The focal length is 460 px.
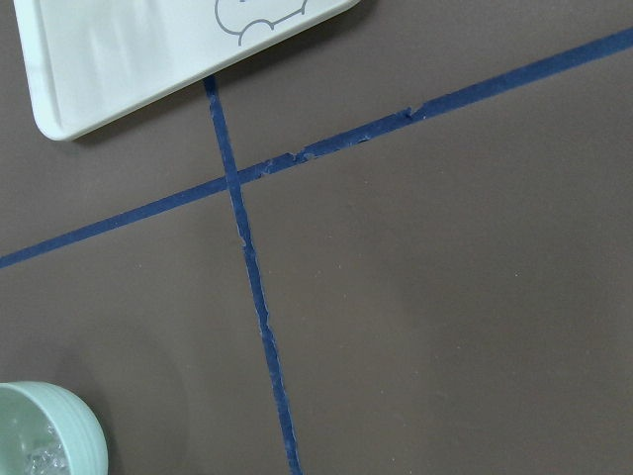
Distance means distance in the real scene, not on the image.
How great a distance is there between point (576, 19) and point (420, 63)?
83 millimetres

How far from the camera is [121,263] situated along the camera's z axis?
1.209 feet

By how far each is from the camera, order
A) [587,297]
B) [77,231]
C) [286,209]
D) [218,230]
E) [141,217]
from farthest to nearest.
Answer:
[77,231] > [141,217] > [218,230] > [286,209] > [587,297]

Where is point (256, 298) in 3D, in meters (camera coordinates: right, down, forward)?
(-0.043, 0.044, 0.320)

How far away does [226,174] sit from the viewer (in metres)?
0.33

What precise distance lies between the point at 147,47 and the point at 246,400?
27.5 cm

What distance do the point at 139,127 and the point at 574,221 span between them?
0.31m

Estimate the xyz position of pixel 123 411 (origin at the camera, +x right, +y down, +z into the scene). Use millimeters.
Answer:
(-157, 142, 370)

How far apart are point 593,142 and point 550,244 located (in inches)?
2.27

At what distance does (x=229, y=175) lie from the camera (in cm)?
32.7

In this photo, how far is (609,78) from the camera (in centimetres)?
23.7

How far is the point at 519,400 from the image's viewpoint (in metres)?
0.26

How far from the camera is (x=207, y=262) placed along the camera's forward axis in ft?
1.10

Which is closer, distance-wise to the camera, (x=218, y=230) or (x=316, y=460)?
(x=316, y=460)

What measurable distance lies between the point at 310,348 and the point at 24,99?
344 mm

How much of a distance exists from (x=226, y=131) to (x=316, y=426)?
213 mm

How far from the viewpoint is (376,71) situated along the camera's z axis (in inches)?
11.21

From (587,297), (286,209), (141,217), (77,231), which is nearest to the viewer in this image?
(587,297)

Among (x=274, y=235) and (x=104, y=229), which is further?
(x=104, y=229)

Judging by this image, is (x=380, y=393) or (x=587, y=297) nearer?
(x=587, y=297)

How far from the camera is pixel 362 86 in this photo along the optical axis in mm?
288

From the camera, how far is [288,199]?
0.31 metres

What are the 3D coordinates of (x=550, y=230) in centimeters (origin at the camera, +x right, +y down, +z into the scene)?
(12.7, -0.3, 24.9)
